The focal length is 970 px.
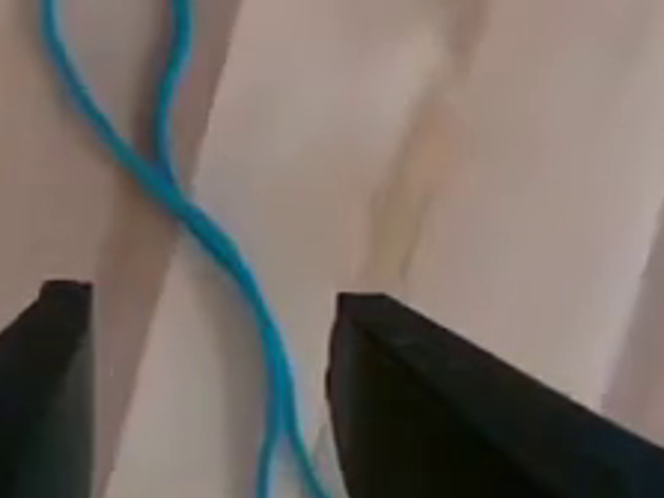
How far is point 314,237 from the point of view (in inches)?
7.05

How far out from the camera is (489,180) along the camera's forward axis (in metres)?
0.186

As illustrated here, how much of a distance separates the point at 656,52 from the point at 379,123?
0.174ft

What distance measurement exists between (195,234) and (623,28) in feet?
0.284

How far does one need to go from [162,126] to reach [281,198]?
25 mm

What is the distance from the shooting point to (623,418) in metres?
0.201

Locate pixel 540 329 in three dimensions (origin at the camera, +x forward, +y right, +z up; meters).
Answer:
(0.193, 0.037, -0.014)

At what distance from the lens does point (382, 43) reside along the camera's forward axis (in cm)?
17.6

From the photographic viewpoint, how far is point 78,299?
0.097 m

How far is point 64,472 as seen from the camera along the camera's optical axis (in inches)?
3.18

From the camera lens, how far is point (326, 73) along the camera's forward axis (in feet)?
0.572

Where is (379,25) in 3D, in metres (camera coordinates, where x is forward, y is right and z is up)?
(0.175, 0.008, 0.040)

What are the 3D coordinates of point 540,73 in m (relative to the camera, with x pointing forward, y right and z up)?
(0.184, 0.037, 0.032)

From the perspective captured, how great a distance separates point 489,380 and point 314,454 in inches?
4.19

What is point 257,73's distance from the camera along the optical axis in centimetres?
17.1

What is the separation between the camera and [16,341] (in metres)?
0.086

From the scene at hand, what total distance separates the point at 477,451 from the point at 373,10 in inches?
4.54
